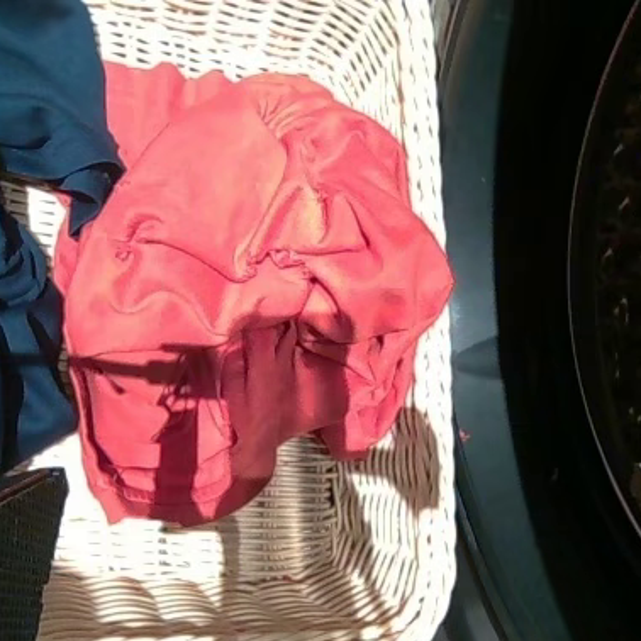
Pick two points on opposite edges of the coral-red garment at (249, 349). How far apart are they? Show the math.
True span ≈ 19.0 cm
Edges: (242, 505), (263, 73)
Span in the image = √((263 - 242)² + (505 - 73)²) = 433 px
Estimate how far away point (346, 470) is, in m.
0.324
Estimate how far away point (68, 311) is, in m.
0.268
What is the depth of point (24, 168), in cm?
28.1
